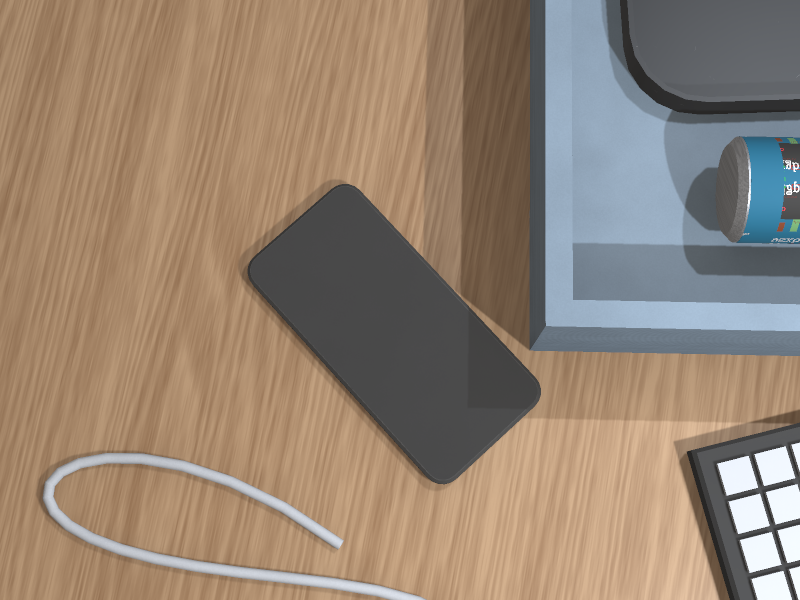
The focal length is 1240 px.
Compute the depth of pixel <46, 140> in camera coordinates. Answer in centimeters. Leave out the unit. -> 66.0
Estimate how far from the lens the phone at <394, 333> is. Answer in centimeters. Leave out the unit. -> 63.2
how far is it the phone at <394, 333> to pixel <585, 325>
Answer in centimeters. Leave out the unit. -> 11.0
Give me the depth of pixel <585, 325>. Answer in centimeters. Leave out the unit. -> 56.4
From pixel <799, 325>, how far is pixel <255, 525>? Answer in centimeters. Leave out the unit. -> 27.9
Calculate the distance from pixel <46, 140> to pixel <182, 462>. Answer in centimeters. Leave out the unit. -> 18.8
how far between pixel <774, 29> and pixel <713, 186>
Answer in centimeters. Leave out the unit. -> 9.3
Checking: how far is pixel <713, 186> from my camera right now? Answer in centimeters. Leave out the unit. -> 65.1
